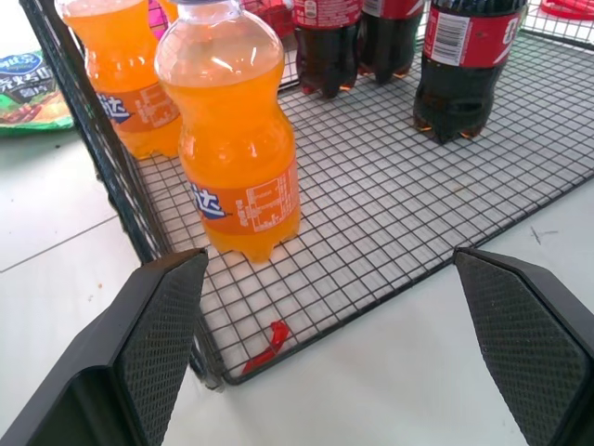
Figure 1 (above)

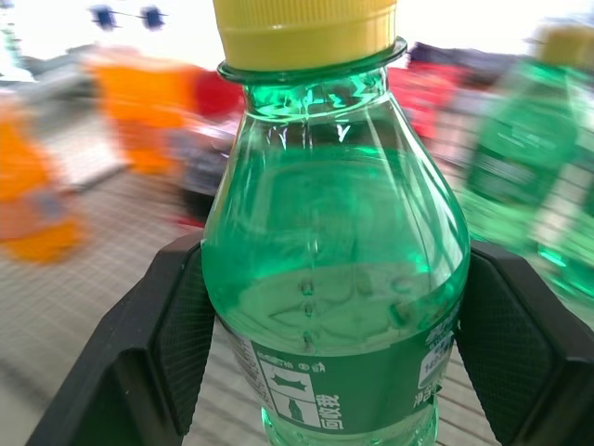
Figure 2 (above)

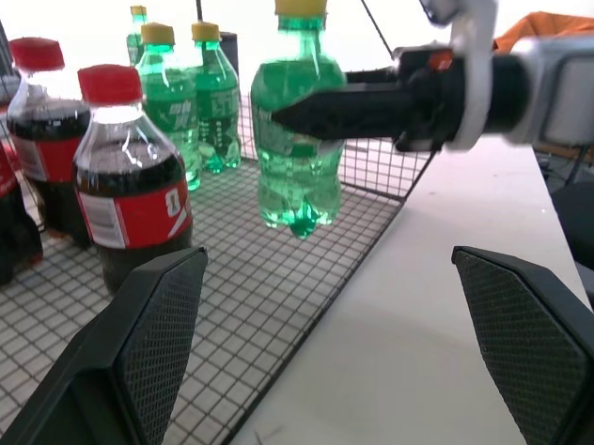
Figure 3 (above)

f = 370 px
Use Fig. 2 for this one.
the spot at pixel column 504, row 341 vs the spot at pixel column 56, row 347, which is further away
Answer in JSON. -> {"answer": "spot at pixel column 56, row 347"}
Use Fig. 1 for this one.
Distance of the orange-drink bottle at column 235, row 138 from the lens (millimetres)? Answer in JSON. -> {"answer_mm": 172}
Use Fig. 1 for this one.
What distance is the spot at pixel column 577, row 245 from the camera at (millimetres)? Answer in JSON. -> {"answer_mm": 222}
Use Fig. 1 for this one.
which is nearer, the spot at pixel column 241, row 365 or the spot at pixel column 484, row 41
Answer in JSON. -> {"answer": "spot at pixel column 241, row 365"}
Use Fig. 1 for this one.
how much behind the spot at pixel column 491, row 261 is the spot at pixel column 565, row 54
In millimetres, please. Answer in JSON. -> {"answer_mm": 311}
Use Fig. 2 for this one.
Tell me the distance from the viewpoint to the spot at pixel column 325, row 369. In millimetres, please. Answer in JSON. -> {"answer_mm": 69}
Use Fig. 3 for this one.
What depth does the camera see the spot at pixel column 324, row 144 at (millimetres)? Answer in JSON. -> {"answer_mm": 225}
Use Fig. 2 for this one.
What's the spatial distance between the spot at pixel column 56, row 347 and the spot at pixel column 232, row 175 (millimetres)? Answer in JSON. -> {"answer_mm": 236}
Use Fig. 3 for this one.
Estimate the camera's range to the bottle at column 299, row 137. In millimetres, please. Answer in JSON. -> {"answer_mm": 231}
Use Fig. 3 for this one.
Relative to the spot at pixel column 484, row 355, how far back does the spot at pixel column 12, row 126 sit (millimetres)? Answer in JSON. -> {"answer_mm": 164}
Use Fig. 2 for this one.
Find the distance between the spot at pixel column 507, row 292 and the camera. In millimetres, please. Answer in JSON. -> {"answer_mm": 68}
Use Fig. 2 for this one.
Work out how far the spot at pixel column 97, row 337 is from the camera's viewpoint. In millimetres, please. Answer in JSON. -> {"answer_mm": 59}
